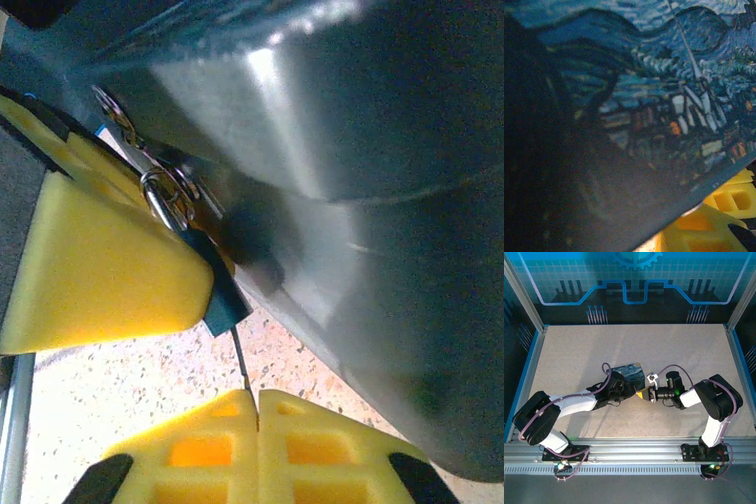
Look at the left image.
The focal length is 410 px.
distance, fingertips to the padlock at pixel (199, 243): 4 centimetres
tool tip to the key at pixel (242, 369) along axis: 6 centimetres
